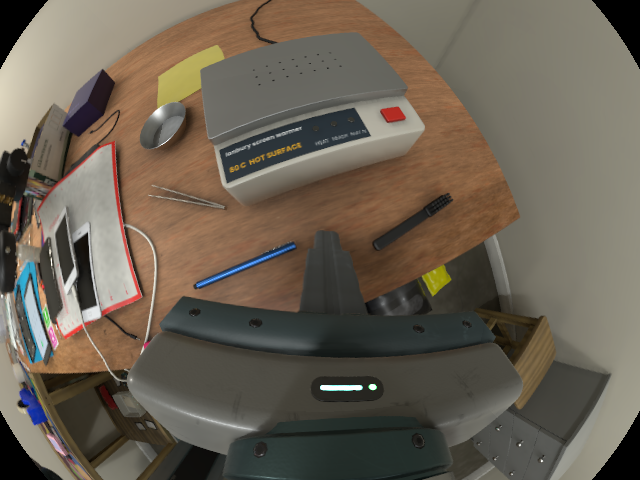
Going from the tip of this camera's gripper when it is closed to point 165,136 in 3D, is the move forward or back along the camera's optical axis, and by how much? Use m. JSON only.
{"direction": "forward", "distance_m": 0.023}

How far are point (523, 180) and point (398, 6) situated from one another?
867 millimetres

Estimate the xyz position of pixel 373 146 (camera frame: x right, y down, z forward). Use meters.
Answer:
(0.049, -0.086, 0.185)

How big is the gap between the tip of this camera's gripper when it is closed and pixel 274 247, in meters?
0.053

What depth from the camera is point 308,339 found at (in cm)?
6.4

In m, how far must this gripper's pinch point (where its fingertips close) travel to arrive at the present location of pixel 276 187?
0.070

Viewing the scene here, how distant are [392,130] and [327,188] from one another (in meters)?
0.091

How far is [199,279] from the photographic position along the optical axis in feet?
0.689

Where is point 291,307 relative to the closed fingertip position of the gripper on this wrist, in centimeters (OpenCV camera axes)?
(-3.4, 6.5, 0.2)

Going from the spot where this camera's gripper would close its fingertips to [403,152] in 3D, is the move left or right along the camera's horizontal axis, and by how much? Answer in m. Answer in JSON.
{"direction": "right", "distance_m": 0.089}

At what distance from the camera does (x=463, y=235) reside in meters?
0.228

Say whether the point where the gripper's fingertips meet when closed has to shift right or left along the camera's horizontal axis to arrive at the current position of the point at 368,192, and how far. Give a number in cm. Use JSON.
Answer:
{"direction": "right", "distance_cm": 4.7}

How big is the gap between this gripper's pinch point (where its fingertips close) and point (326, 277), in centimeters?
8.6

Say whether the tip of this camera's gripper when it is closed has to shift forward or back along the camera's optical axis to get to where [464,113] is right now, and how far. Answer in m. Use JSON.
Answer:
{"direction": "forward", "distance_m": 0.049}

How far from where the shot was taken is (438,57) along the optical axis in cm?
71.9

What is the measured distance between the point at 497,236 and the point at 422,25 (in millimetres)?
1090

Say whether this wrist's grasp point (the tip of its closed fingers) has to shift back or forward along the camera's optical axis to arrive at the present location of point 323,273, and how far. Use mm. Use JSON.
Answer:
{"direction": "back", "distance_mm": 82}

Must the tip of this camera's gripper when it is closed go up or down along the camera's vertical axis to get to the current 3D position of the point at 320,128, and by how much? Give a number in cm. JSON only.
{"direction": "up", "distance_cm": 9.9}

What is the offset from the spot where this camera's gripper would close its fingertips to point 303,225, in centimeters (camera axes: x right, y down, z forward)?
(-2.3, -1.7, 1.4)

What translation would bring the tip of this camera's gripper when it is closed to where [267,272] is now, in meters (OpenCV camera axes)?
(-0.059, 0.030, 0.006)
